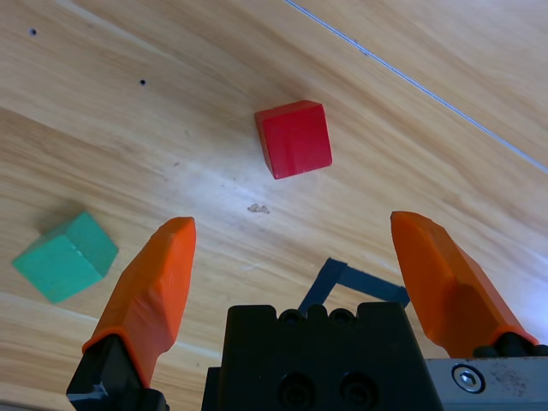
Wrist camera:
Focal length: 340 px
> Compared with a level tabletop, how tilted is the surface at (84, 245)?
88 deg
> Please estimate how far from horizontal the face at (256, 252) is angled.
0 deg
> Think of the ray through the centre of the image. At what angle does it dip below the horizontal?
67 deg
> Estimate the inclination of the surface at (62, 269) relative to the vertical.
90 deg
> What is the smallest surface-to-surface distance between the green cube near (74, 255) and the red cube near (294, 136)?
13.0 cm
